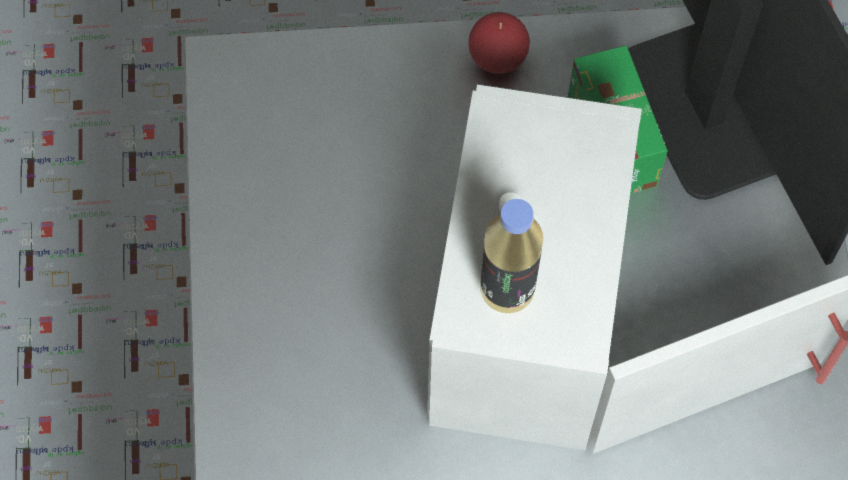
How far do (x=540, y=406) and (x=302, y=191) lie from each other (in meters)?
0.423

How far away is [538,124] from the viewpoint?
193.1 centimetres

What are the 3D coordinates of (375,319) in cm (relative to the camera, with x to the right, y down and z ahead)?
(-5.5, 9.1, 210.2)

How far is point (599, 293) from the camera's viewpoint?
6.078ft

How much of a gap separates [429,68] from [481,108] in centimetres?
31.2

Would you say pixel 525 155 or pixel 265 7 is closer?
pixel 525 155

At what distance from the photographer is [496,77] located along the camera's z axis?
2.233m

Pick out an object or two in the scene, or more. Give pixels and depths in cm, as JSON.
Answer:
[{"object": "monitor", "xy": [757, 104], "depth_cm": 207.7}]

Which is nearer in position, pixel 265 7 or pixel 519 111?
pixel 519 111

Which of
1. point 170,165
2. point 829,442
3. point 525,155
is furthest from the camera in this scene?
point 170,165

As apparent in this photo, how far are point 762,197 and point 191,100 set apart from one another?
69.1cm

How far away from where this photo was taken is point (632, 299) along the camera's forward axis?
2.115m

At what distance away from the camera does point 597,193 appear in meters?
1.899

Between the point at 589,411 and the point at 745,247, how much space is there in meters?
0.343

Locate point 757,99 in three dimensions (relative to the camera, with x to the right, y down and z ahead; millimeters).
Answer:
(376, -158, 2072)

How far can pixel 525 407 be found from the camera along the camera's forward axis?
194.4 centimetres

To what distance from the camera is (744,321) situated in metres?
1.842

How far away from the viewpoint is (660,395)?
1.932m
